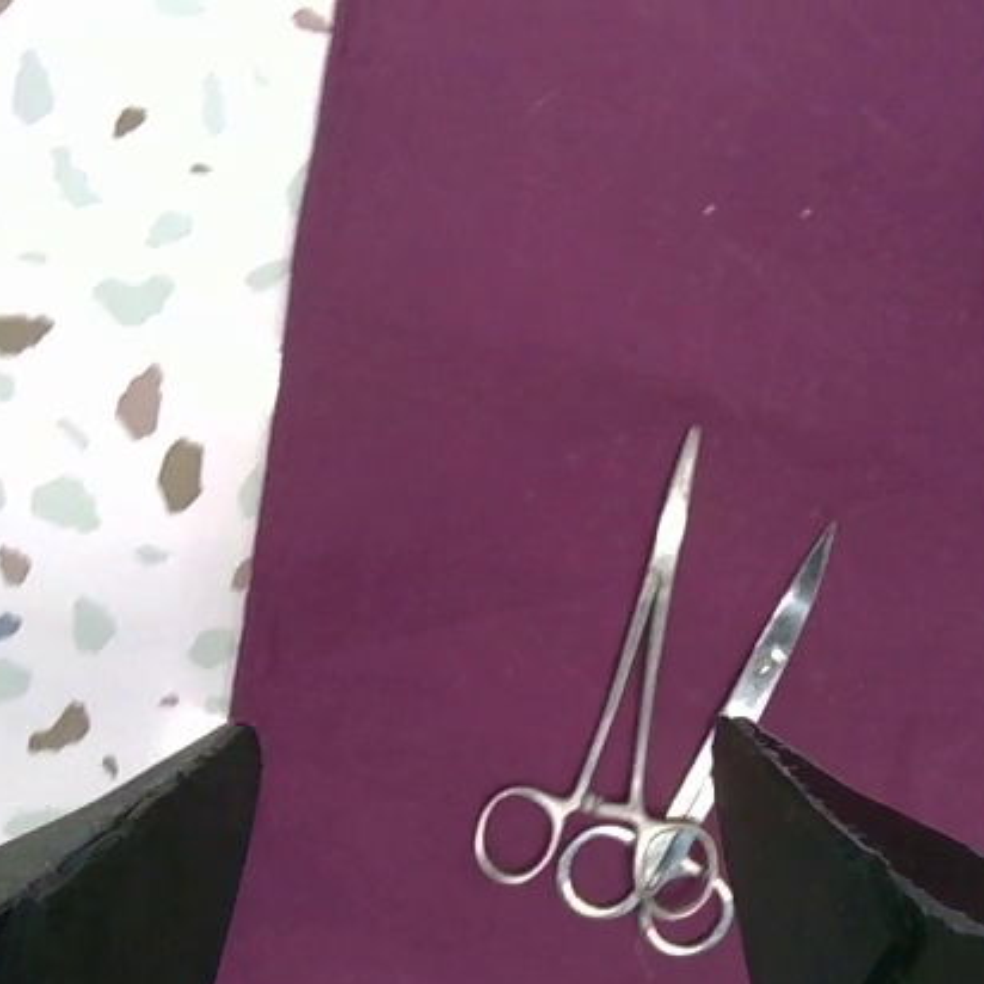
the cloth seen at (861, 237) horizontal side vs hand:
right
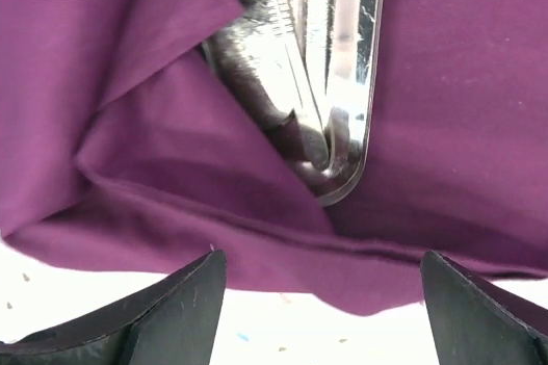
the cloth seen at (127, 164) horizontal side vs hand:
left
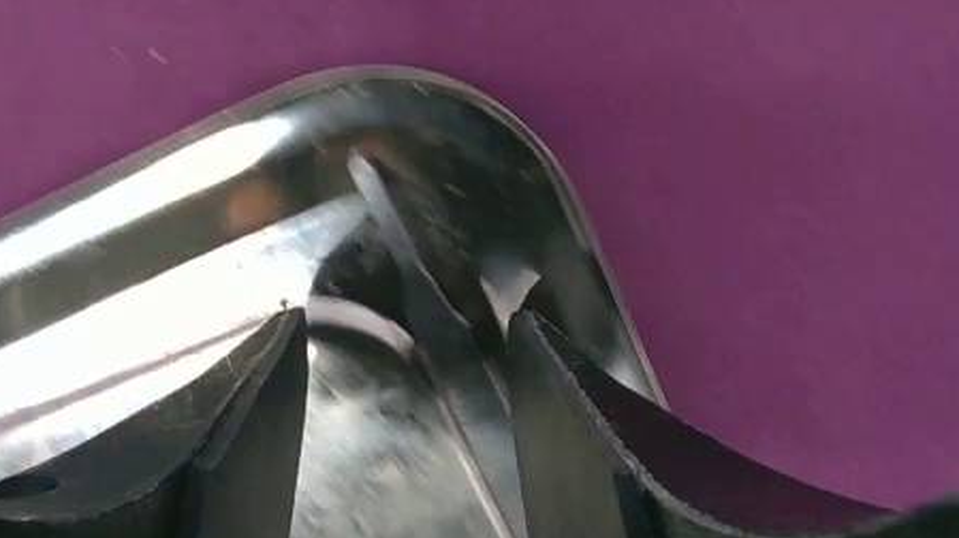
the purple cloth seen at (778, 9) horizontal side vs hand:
right
